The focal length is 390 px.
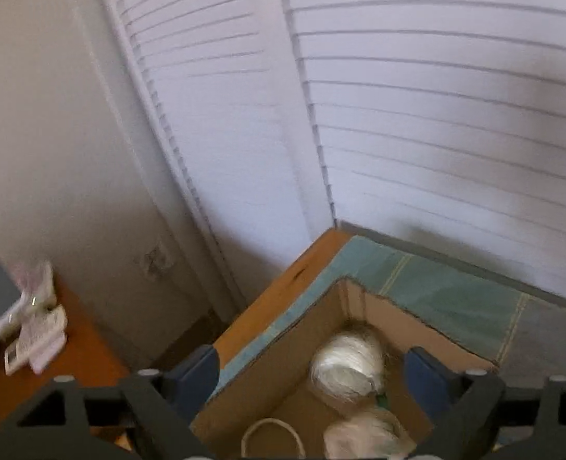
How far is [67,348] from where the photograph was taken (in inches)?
19.07

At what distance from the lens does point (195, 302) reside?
100.5cm

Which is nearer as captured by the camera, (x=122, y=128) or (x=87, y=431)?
(x=87, y=431)

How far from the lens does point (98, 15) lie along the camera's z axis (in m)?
0.599

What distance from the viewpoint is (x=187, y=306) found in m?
0.990

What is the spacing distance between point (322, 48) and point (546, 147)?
213 millimetres

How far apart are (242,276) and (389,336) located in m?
0.681

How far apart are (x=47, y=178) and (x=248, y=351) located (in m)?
0.577

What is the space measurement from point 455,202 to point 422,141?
0.065 m

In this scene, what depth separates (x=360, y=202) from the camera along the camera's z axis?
0.424m

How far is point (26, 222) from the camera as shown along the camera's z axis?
2.100 feet

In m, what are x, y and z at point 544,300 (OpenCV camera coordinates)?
(0.235, 0.060, 0.288)

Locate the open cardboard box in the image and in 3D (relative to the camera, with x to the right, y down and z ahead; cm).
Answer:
[426, 328], at (9.2, 6.3, 23.3)

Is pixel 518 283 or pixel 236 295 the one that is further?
pixel 236 295

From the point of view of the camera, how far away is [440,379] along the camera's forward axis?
0.102 metres

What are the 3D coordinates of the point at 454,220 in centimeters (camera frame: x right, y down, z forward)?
(16.2, -1.1, 34.3)

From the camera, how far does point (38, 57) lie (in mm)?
564
